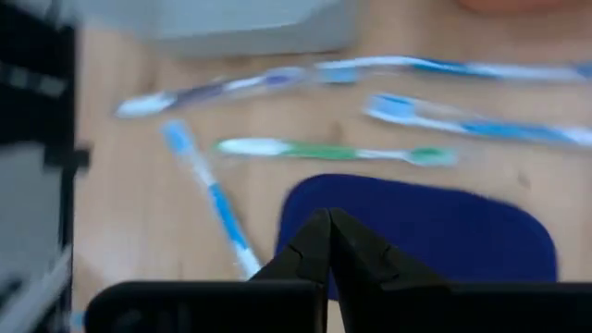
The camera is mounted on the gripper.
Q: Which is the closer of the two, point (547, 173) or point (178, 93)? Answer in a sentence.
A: Pretty sure it's point (547, 173).
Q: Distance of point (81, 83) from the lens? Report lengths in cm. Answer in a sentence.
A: The depth is 30.6 centimetres.
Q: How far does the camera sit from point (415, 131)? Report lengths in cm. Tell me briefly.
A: 22.3 centimetres from the camera.
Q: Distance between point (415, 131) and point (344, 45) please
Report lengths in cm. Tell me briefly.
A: approx 8.7 centimetres
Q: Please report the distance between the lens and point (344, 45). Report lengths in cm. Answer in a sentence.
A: Point (344, 45) sits about 23.4 centimetres away.
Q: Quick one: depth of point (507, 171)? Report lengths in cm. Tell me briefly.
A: 20.7 centimetres, roughly.
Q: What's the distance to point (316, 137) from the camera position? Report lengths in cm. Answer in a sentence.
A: Its depth is about 24.2 centimetres.
